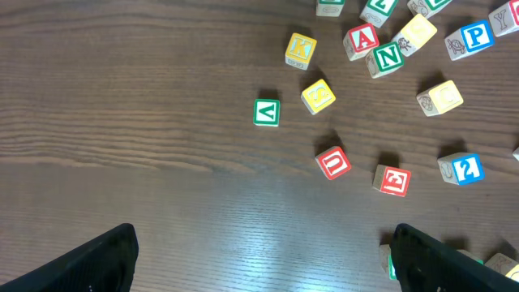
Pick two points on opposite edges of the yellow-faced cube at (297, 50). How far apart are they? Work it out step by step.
True span ≈ 3.0 cm
Edge pixels: (288, 47), (312, 55)
Span in the image = sqrt((312 - 288)^2 + (55 - 47)^2) = 25 px
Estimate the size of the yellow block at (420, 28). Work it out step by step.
True span ≈ 3.0 cm
Edge pixels: (409, 40), (428, 21)
Span in the image = sqrt((428 - 409)^2 + (40 - 21)^2) = 27 px
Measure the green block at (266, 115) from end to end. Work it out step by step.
True span ≈ 3.1 cm
Edge pixels: (266, 125), (268, 99)
Span in the image = sqrt((268 - 266)^2 + (125 - 99)^2) = 26 px
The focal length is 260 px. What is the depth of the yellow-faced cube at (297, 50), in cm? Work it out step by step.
Depth = focal length * true span / span in the image = 260 * 3.0 / 25 = 31.2 cm
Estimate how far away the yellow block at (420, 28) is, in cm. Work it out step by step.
Depth = focal length * true span / span in the image = 260 * 3.0 / 27 = 28.9 cm
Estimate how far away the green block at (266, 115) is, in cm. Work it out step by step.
Depth = focal length * true span / span in the image = 260 * 3.1 / 26 = 31.0 cm
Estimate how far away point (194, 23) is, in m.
0.357
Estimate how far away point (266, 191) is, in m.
0.349
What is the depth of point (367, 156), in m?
0.337
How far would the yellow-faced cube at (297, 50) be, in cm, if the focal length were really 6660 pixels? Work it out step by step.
Depth = focal length * true span / span in the image = 6660 * 3.0 / 25 = 799.2 cm
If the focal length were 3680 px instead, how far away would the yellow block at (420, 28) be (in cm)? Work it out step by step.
Depth = focal length * true span / span in the image = 3680 * 3.0 / 27 = 408.9 cm
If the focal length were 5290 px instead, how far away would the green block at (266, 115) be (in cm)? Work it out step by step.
Depth = focal length * true span / span in the image = 5290 * 3.1 / 26 = 630.7 cm
